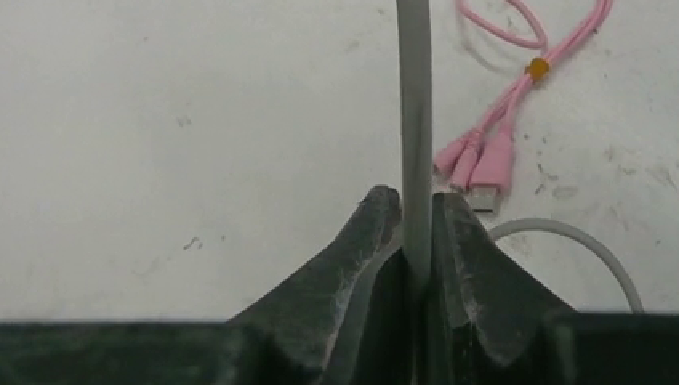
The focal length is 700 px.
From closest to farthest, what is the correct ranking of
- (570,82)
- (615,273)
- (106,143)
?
(615,273), (570,82), (106,143)

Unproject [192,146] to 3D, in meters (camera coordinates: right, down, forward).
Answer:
(-0.077, -0.025, 0.387)

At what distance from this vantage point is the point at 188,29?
0.448m

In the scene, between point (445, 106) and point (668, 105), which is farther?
point (445, 106)

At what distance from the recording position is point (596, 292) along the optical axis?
0.926 ft

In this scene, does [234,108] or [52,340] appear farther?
[234,108]

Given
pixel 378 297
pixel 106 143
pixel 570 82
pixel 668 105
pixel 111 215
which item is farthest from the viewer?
pixel 106 143

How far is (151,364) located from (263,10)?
0.427 metres

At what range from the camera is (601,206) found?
0.996ft

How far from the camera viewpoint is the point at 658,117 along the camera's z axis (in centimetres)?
32.2

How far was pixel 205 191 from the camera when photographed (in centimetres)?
36.7

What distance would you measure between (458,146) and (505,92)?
0.148 ft

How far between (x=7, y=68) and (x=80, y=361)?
0.485 meters

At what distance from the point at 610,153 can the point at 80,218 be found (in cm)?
26.8

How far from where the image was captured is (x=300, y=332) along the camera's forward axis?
0.251ft

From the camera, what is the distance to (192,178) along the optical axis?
1.227 ft

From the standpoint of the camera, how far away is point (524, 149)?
33.2 centimetres

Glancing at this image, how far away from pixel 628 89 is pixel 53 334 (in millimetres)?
345

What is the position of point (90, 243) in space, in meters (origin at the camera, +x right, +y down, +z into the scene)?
(-0.122, 0.024, 0.366)

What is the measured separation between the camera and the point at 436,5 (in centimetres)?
40.6

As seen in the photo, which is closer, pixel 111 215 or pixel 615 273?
pixel 615 273

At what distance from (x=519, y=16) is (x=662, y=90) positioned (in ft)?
0.309

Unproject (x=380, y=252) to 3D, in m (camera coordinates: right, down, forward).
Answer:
(0.006, 0.009, 0.106)
